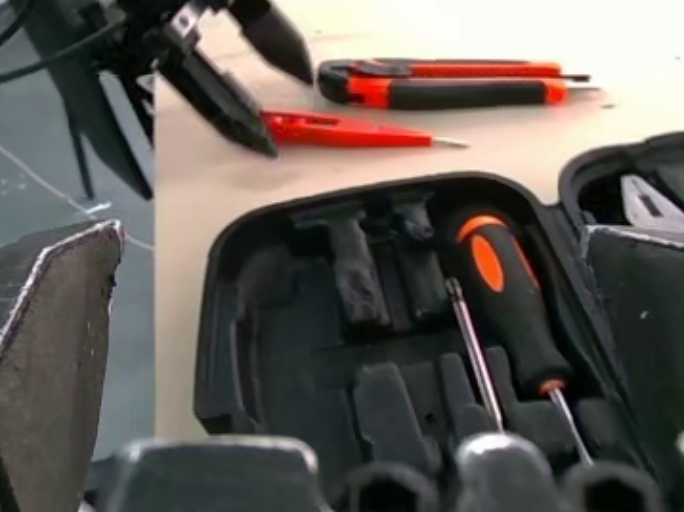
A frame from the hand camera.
To grasp the screwdriver handle located at (501, 289), the gripper must open about 2.4 centimeters.
The camera is separated from the screwdriver handle located at (501, 289) by 28.4 centimeters.
